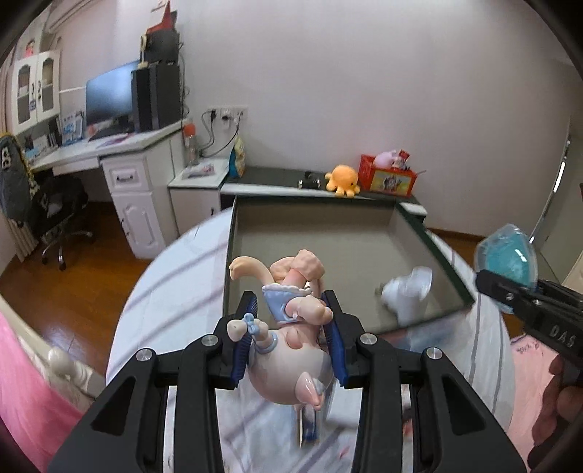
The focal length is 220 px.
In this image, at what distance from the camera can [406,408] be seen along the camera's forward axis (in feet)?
0.395

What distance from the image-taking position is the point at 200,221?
3.968ft

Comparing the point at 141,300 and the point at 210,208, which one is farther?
the point at 210,208

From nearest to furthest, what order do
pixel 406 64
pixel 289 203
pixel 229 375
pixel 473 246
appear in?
pixel 229 375, pixel 289 203, pixel 406 64, pixel 473 246

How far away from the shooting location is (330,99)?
1116mm

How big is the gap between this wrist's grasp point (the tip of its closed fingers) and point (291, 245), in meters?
0.197

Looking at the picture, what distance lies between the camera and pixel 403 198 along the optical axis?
121.5 centimetres

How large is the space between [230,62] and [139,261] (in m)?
1.321

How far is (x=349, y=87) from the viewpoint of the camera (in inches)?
41.70

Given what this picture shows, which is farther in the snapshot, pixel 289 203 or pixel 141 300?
pixel 289 203

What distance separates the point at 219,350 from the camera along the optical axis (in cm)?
7.3

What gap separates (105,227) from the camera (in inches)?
54.56

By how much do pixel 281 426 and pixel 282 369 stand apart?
12.7cm

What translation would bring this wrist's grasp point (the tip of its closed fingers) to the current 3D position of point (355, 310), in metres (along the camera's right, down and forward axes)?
(0.081, 0.048, 0.113)

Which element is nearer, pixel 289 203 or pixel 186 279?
pixel 186 279

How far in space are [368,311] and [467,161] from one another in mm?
1786

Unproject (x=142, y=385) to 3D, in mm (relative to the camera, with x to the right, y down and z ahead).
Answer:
(-44, 45, 48)

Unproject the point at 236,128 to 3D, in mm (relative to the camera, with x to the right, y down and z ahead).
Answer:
(-300, -670, 1222)

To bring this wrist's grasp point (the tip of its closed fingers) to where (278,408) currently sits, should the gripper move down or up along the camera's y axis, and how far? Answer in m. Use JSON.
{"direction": "down", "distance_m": 0.114}

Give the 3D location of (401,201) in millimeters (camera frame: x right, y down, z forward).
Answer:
(680, -227, 1188)

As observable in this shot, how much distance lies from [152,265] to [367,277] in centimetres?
29.7

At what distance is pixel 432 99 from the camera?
1.019m

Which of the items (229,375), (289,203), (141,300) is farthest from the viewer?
(289,203)

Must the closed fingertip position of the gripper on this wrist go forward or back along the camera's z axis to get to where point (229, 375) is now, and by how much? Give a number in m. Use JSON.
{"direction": "back", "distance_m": 0.068}

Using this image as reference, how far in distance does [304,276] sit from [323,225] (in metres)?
0.274

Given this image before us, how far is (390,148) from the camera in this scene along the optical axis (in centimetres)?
127.2

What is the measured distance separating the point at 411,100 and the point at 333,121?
0.555 metres
